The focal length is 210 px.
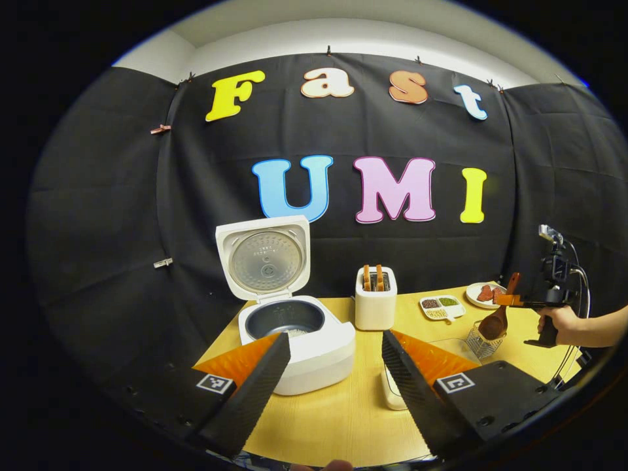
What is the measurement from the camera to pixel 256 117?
735mm

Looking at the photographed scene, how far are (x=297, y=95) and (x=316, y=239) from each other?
2.343ft

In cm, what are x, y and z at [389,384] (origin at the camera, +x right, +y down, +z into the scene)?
(16.0, 38.2, 33.3)

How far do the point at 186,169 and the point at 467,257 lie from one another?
143.0 centimetres

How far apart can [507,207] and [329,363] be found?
1168mm

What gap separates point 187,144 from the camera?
0.769 meters

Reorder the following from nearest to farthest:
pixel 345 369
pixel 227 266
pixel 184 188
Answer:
1. pixel 345 369
2. pixel 227 266
3. pixel 184 188

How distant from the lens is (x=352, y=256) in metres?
0.862

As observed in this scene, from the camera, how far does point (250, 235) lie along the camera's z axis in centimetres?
48.9

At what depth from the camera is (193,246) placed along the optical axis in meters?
0.890

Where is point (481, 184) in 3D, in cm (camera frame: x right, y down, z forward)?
(79.1, -28.6, 73.7)

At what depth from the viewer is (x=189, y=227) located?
0.868m

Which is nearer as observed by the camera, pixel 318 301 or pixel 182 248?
pixel 318 301

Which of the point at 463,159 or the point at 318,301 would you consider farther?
the point at 463,159

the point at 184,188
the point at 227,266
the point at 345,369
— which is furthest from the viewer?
the point at 184,188

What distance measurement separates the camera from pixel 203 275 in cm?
92.4

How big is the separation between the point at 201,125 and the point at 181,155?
183mm

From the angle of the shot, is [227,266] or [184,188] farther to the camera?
[184,188]

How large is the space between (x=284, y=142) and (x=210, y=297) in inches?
35.45

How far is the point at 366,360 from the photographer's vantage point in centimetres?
44.6

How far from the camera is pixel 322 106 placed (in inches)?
28.03

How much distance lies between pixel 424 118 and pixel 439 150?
0.591 feet

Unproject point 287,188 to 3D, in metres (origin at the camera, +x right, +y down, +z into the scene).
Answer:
(-0.107, -0.213, 0.809)
